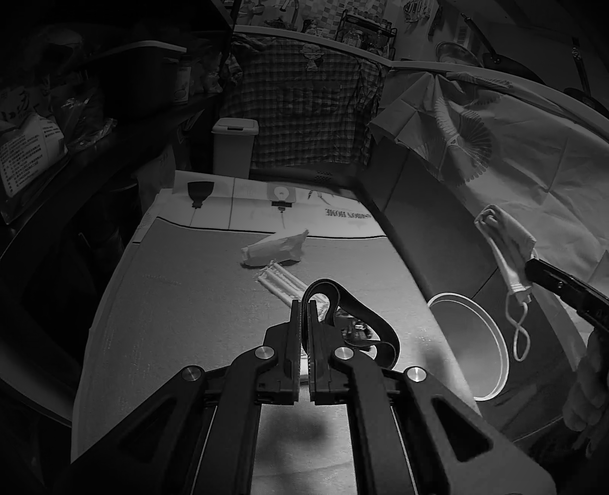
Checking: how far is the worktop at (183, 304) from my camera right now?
24.6 cm from the camera.

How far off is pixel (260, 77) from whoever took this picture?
86.2 cm.

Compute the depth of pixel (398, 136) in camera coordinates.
It's roughly 78.4 cm from the lens.

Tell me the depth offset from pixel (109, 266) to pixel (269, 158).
About 79.0 cm.

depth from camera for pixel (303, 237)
35.2 cm or so.

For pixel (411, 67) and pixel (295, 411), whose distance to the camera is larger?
Pixel (411, 67) is deeper.

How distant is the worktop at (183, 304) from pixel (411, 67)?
That's roughly 116.3 cm.

